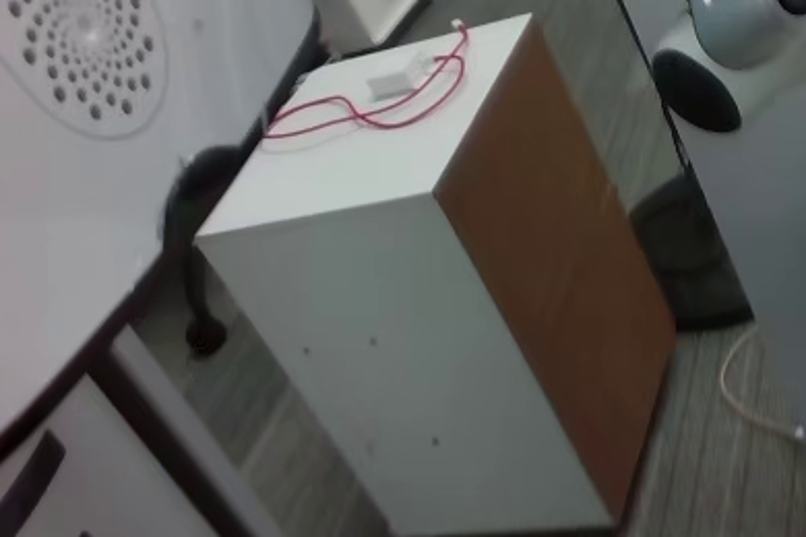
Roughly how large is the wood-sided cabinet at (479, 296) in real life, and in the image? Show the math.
Physical size: about 62.7 cm
Edge pixels: (324, 69), (625, 509)
Apparent size = sqrt((625 - 324)^2 + (509 - 69)^2) = 533 px
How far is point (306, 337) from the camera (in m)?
1.338
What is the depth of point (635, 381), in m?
1.513
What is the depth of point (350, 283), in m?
1.256
